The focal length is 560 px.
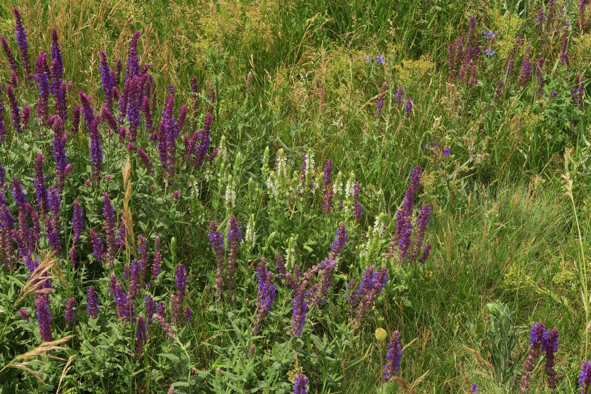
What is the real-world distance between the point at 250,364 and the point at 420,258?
117cm

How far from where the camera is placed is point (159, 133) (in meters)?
3.14

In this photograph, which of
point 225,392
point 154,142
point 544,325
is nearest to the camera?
point 225,392

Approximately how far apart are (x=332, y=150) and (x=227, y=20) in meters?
1.66

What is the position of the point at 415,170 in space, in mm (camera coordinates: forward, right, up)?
(3402, 725, 158)

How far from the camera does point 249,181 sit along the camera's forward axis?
10.2 feet

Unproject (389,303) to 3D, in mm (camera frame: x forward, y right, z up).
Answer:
(3037, 510, -575)

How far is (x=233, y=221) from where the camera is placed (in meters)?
2.55

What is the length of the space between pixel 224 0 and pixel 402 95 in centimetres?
189

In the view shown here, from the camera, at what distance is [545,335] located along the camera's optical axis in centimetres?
237

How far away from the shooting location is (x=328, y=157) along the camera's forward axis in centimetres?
406

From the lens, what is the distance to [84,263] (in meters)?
3.11

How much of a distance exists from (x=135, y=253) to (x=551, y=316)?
7.09 ft

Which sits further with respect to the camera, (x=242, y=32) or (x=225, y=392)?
(x=242, y=32)

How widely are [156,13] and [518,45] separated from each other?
3.25m

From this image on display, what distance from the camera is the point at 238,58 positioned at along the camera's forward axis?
477 centimetres

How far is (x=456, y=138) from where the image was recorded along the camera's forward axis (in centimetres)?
405

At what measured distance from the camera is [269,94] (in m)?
4.64

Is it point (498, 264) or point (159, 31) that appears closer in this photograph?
point (498, 264)

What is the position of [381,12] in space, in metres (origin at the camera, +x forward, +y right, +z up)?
(5.20, 0.80, 1.71)

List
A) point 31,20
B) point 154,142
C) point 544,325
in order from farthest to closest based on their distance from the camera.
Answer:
point 31,20, point 154,142, point 544,325

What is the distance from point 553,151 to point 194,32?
3184 millimetres

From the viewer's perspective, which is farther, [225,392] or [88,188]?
[88,188]
